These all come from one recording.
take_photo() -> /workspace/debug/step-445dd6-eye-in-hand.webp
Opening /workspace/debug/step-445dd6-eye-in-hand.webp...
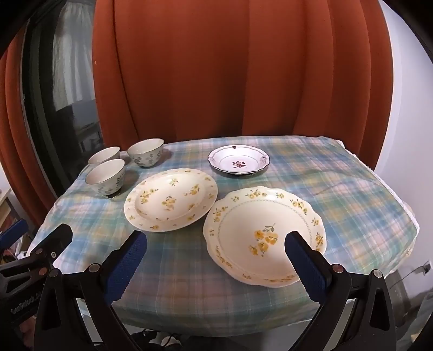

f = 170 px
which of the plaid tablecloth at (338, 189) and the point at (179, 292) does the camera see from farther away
plaid tablecloth at (338, 189)
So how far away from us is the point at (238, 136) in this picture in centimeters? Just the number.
65.4
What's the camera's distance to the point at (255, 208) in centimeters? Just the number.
32.4
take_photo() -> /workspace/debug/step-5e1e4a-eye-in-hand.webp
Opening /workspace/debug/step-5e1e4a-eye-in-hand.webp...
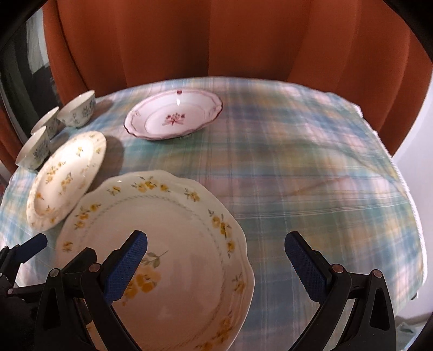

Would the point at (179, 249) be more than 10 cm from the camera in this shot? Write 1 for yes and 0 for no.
1
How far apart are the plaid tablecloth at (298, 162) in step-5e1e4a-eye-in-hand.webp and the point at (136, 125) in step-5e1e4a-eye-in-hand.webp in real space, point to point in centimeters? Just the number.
27.3
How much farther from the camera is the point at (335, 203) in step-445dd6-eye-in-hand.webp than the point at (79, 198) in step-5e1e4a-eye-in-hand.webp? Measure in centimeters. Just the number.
17.9
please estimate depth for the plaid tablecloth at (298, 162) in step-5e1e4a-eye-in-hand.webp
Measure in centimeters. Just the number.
22.6
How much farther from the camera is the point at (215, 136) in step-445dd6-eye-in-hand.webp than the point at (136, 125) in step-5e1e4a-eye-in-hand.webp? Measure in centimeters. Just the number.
40.3
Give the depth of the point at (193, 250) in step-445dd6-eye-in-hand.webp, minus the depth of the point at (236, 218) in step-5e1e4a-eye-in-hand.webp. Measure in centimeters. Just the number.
8.8
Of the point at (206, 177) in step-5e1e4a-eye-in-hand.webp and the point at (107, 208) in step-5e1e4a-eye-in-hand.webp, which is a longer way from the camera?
point at (206, 177) in step-5e1e4a-eye-in-hand.webp
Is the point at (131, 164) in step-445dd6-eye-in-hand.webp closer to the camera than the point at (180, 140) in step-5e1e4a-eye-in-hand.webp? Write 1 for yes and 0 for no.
0
